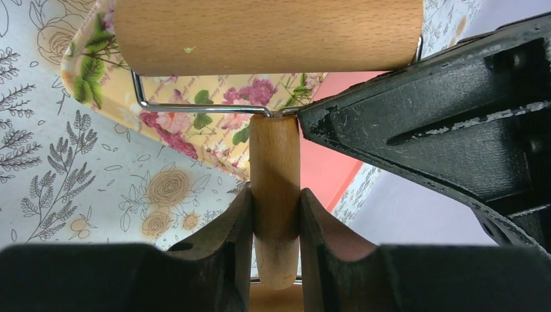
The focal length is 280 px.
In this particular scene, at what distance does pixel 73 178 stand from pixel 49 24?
10.7 cm

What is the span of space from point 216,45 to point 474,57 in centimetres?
8.3

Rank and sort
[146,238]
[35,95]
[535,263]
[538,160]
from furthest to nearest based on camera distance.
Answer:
[146,238] > [35,95] > [538,160] > [535,263]

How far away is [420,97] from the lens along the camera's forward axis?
0.10m

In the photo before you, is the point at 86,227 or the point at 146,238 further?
the point at 146,238

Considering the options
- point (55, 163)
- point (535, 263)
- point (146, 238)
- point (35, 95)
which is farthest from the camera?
point (146, 238)

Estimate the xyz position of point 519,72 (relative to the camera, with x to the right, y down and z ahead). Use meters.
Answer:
(0.079, -0.028, 0.091)

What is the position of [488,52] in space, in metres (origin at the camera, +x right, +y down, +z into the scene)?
(0.066, -0.033, 0.086)

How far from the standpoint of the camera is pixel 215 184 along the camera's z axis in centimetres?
31.1

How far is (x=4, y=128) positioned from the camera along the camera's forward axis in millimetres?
174

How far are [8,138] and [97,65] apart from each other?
0.07m

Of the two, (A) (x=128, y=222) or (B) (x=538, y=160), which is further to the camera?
(A) (x=128, y=222)

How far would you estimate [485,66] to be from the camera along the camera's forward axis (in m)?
0.09

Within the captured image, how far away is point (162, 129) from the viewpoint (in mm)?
238

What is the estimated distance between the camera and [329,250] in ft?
0.22

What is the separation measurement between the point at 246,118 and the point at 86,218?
0.17m

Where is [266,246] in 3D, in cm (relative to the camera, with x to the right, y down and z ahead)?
(-0.5, 4.1, 13.3)

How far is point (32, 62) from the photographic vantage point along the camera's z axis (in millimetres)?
170

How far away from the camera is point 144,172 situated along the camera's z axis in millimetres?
249

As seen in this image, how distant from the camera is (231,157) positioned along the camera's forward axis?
0.31 meters

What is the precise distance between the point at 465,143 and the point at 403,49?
4.3cm

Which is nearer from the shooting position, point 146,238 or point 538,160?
point 538,160

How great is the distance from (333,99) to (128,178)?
0.20 m
